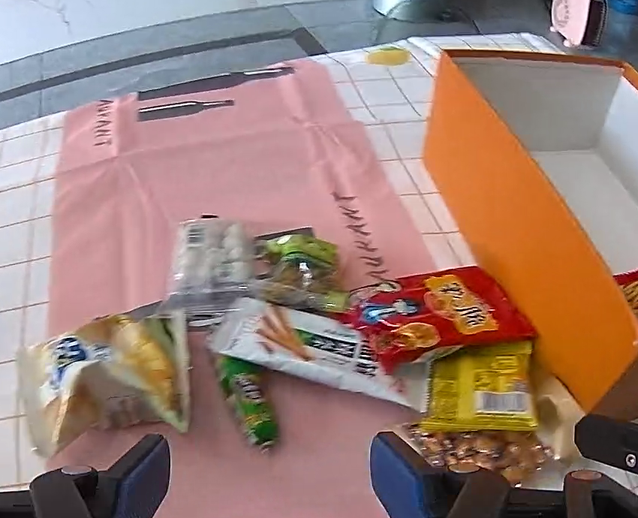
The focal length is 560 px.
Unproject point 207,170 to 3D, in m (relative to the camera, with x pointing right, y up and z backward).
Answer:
(-0.098, 0.080, -0.487)

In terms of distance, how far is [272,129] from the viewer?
529 mm

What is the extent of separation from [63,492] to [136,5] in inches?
68.43

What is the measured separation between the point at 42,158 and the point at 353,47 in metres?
1.20

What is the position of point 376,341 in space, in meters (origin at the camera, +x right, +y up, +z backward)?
(0.035, -0.049, -0.333)

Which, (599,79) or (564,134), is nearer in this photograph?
(599,79)

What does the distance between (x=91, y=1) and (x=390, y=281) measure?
4.905ft

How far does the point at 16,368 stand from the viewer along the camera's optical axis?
13.51 inches

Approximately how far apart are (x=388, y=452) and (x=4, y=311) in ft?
1.18

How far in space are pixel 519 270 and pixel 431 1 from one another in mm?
1554

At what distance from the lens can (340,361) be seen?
33.9 centimetres

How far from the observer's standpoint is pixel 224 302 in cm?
37.0

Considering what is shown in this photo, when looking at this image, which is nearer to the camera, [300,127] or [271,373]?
[271,373]

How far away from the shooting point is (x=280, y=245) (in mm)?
395

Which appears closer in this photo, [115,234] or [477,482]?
[477,482]

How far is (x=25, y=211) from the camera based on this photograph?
446 mm

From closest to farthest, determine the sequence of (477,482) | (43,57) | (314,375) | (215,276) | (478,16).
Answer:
(477,482), (314,375), (215,276), (43,57), (478,16)

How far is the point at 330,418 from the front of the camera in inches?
13.08

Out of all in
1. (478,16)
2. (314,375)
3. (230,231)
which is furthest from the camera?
(478,16)

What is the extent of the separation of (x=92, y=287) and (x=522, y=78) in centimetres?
40.3

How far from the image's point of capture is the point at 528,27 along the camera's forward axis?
1.75 m

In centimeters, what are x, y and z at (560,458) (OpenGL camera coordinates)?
(14.9, -11.7, -30.2)

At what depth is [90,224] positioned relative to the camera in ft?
1.44
